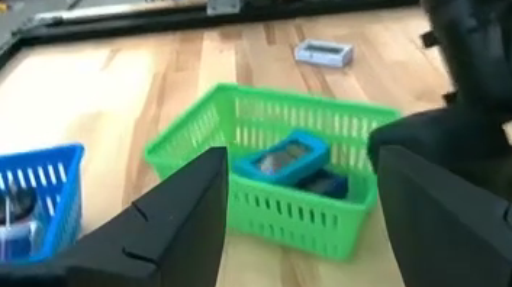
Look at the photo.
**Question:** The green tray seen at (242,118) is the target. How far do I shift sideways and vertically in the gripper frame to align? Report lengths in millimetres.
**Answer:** left 29 / down 103

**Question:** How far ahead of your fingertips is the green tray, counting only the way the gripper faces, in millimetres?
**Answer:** 251

